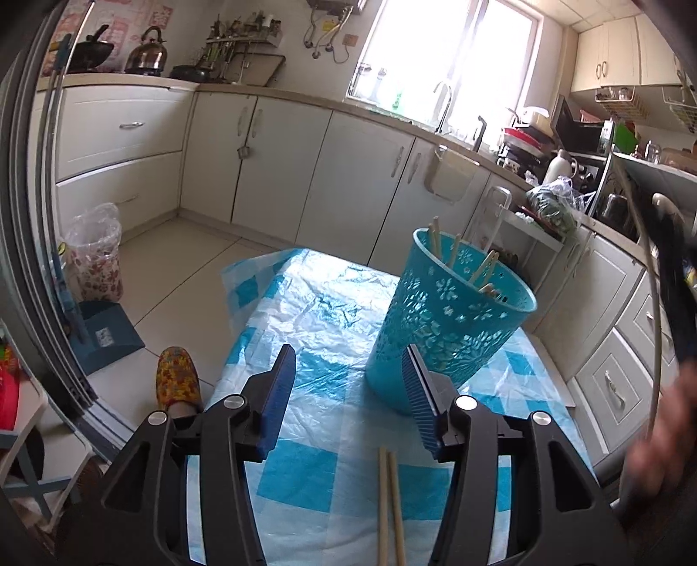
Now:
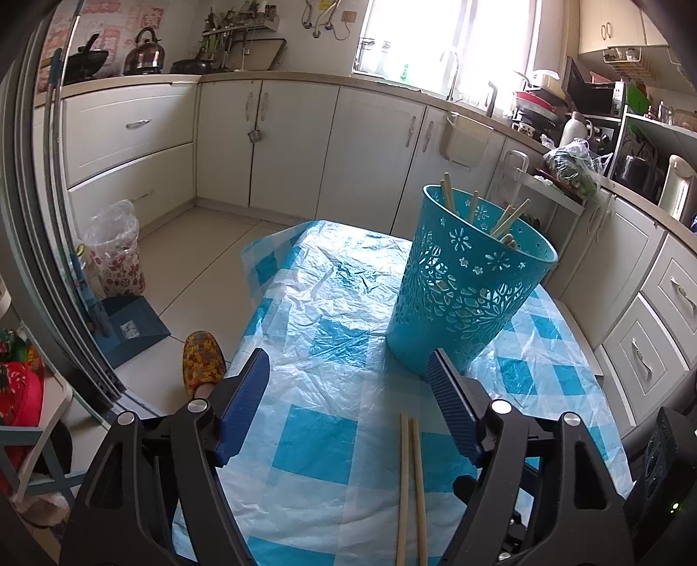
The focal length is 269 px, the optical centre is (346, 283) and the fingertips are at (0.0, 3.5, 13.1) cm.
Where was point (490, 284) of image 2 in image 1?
[471, 332]
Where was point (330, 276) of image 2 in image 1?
[312, 308]
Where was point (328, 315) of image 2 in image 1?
[309, 347]
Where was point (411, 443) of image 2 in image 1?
[389, 474]
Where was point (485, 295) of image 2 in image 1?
[466, 341]
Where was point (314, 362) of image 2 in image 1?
[296, 394]
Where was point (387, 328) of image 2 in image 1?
[367, 363]
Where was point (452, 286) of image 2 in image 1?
[435, 331]
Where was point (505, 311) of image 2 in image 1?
[483, 355]
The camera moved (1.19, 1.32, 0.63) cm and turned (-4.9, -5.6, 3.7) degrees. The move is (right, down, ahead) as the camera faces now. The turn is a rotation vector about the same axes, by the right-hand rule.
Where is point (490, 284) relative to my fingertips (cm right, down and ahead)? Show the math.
Same point in image 1: (471, 332)
Lens distortion: too large to triangulate
Depth by eye ≈ 16.5 cm
Right of the camera ≈ 9.8 cm
Down from the camera ≈ 0.1 cm
Offset = (right, down, depth) − fingertips = (9.8, 0.1, 16.5) − (0.0, 3.5, 13.1) = (9.8, -3.4, 3.4) cm
Between the fingers? no
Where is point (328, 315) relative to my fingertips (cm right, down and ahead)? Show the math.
Same point in image 1: (309, 347)
Lens distortion: small
With the camera's turn undone = (309, 347) rotated by (4.9, 5.6, -3.7) degrees = (339, 324)
Shift in x = 339 − 328 = 11 px
Pixels from centre = 339 − 346 = -7 px
Depth = (focal length × move right − pixels from centre × move ahead) ÷ shift = (269 × 1.19 − (-7) × 0.63) ÷ 11 = (320.11 − (-4.41)) ÷ 11 = 324.52 ÷ 11 = 29.5 cm
Right of the camera = (x − centre x) × depth ÷ focal length = (328 − 346) × 29.5 ÷ 269 = -2.0 cm
Down from the camera = (y − centre y) × depth ÷ focal length = (315 − 283) × 29.5 ÷ 269 = 3.5 cm
Offset = (right, down, depth) − fingertips = (-2.0, 3.5, 29.5) − (0.0, 3.5, 13.1) = (-2.0, 0.0, 16.4) cm
Between the fingers? no
